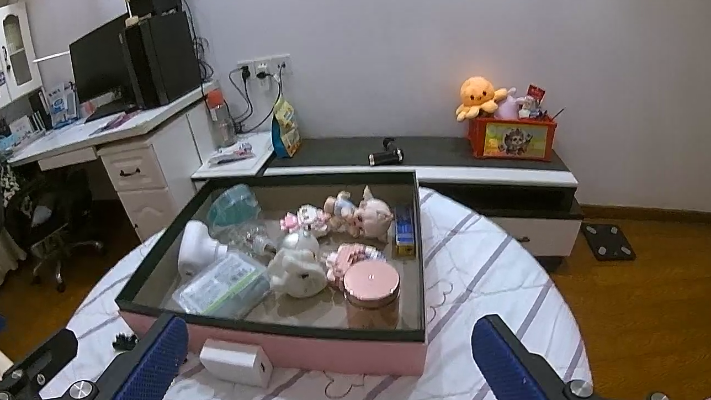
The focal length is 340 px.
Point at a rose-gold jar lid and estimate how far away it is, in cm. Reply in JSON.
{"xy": [369, 282], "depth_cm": 26.4}
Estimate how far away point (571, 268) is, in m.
1.155
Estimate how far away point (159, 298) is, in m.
0.338
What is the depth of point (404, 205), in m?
0.416
